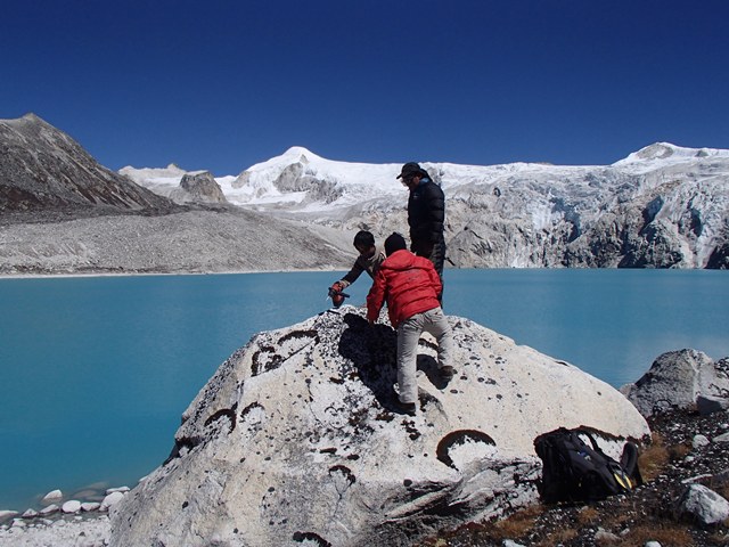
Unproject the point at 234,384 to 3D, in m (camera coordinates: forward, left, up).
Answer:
(6.54, 1.45, -1.23)

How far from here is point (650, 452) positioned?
6867 mm

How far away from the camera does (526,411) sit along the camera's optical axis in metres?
6.57

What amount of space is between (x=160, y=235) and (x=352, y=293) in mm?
44584

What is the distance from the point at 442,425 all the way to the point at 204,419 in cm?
257

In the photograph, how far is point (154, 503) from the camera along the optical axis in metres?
5.64

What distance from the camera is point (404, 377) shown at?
6.00 meters

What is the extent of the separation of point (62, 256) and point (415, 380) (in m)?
69.7

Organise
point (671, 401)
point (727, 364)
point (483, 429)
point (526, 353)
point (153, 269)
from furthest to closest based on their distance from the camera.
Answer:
point (153, 269) > point (727, 364) > point (671, 401) > point (526, 353) > point (483, 429)

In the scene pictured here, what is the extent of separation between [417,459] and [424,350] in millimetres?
1738

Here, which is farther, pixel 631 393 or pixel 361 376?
pixel 631 393

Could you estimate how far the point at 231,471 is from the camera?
5.57 metres

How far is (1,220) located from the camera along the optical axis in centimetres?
7512

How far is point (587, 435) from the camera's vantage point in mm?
6363

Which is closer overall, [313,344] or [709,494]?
[709,494]

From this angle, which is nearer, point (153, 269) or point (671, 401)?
point (671, 401)

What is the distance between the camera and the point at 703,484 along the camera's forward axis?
18.1 feet

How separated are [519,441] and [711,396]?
4.24m

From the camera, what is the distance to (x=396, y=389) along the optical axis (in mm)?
6441

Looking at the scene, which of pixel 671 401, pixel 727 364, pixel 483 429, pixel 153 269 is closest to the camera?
pixel 483 429

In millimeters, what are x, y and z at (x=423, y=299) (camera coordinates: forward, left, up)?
(6066, -604, -264)

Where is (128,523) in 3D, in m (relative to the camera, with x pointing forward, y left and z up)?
(5.82, 2.33, -2.47)

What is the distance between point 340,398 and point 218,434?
1297 millimetres
